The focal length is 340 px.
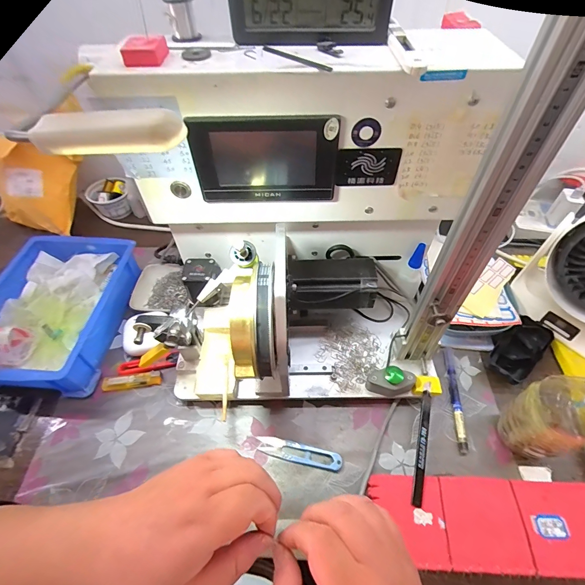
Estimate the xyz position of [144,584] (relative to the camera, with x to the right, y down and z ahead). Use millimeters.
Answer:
(-85, 167, 193)

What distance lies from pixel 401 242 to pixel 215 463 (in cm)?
35.4

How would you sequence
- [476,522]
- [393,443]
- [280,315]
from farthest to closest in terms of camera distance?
[393,443], [476,522], [280,315]

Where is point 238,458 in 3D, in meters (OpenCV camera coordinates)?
(-0.040, 0.124, 0.253)

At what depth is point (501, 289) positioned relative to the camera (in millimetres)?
508

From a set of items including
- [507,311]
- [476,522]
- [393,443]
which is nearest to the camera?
[476,522]

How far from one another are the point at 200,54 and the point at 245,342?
0.25 m

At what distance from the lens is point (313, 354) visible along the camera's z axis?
1.548 feet

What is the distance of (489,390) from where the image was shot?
45.7 centimetres

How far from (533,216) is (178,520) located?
726 millimetres

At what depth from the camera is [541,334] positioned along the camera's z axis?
0.48 meters

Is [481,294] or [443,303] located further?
[481,294]

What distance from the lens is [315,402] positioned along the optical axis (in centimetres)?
44.7

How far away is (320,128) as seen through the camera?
0.959 feet

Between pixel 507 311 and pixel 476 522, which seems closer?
pixel 476 522

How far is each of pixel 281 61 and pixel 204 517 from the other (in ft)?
1.09

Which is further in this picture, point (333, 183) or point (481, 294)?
point (481, 294)

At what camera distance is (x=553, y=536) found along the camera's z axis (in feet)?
1.10

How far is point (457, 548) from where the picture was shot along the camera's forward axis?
33.4cm

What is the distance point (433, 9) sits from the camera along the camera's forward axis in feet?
1.55

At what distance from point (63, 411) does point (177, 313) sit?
232 millimetres

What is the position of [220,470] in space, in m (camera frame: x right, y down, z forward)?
(-0.050, 0.123, 0.233)

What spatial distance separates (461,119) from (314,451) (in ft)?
1.26
